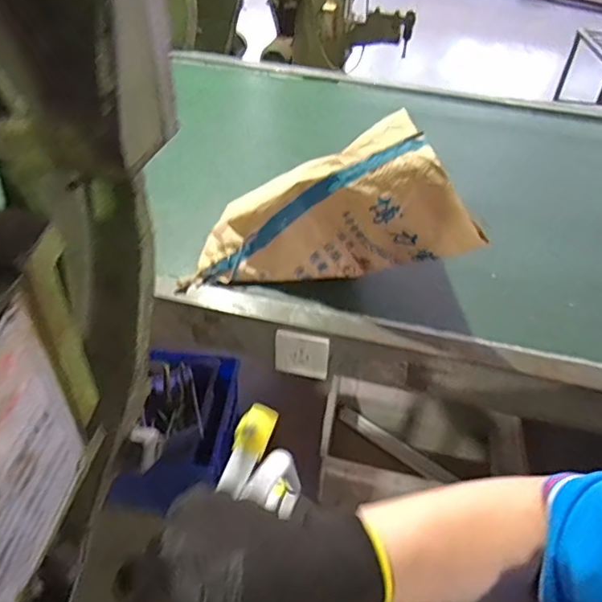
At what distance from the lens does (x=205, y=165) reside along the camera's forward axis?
50.91 inches

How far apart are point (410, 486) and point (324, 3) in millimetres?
1955

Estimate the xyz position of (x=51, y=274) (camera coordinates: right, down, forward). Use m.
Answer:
(-0.093, -0.010, 0.201)

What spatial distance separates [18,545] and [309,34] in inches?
102.28

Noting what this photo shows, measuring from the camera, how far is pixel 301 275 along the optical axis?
94.1 cm

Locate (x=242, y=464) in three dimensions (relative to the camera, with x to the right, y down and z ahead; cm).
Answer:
(-3.8, 10.5, 35.2)

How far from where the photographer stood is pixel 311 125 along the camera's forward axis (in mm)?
1424

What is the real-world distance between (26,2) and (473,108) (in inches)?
62.06

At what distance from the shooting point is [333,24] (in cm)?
229.4

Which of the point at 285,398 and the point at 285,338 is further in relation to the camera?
the point at 285,398

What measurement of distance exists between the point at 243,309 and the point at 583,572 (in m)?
0.641

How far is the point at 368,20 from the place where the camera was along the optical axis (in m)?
2.388

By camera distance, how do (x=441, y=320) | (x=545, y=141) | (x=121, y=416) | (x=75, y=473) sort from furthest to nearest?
1. (x=545, y=141)
2. (x=441, y=320)
3. (x=121, y=416)
4. (x=75, y=473)

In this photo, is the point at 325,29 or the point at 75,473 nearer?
the point at 75,473

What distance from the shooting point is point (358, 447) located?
68.78 inches

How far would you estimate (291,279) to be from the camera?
943mm

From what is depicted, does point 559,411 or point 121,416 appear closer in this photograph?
point 121,416

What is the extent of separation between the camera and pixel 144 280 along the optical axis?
274mm

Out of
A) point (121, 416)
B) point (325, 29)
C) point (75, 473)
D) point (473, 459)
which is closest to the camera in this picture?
point (75, 473)

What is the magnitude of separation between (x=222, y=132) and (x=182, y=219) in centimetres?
46.9

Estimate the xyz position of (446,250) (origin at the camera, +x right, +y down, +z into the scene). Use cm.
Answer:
(22.3, -7.8, 80.8)

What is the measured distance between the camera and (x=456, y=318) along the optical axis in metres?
1.010

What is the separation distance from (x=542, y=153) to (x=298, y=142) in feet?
2.483
